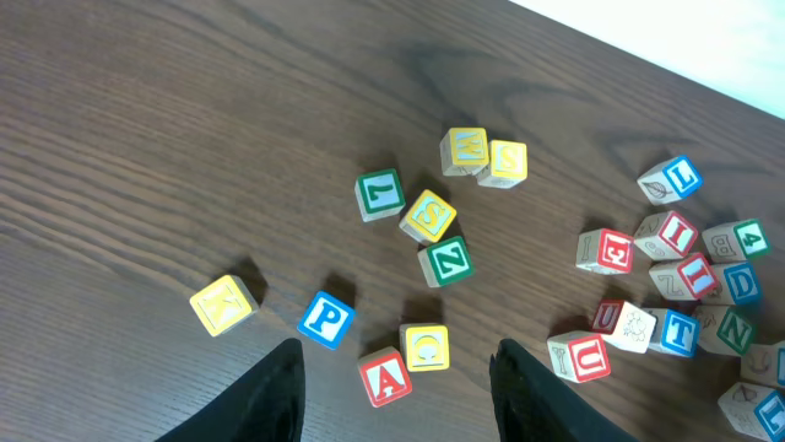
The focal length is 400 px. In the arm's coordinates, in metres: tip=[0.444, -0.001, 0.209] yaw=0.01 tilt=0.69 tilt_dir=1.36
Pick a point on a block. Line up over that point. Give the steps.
Block: at (225, 305)
Going straight down, the gripper lands at: (344, 326)
Gap right in the picture ≈ -0.079 m
Gap up in the picture ≈ 0.014 m
Picture right, in the arm's axes = (cos(yaw), sin(yaw)) = (cos(0.01), sin(0.01)) = (1.000, 0.010)
Picture up, in the arm's axes = (-sin(yaw), cos(yaw)) = (-0.010, 1.000)
Move = gap right × picture right + gap up × picture up = -0.079 × (1.000, 0.010) + 0.014 × (-0.010, 1.000) = (-0.079, 0.013) m
Goal = tip + move = (0.444, -0.001) + (-0.079, 0.013) = (0.365, 0.012) m
Length of the move = √((-0.079)² + 0.013²) = 0.080 m
Lined up before the move (within 0.02 m)? 0.080 ≥ 0.02, so no
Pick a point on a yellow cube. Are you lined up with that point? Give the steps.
Yellow cube: at (432, 214)
Going straight down, the gripper lands at: (344, 326)
Gap right in the picture ≈ 0.062 m
Gap up in the picture ≈ 0.082 m
Picture right, in the arm's axes = (cos(yaw), sin(yaw)) = (cos(0.01), sin(0.01)) = (1.000, 0.010)
Picture up, in the arm's axes = (-sin(yaw), cos(yaw)) = (-0.010, 1.000)
Move = gap right × picture right + gap up × picture up = 0.062 × (1.000, 0.010) + 0.082 × (-0.010, 1.000) = (0.061, 0.083) m
Goal = tip + move = (0.444, -0.001) + (0.061, 0.083) = (0.505, 0.082) m
Length of the move = √(0.061² + 0.083²) = 0.103 m
Lined up (within 0.02 m)? 0.103 ≥ 0.02, so no
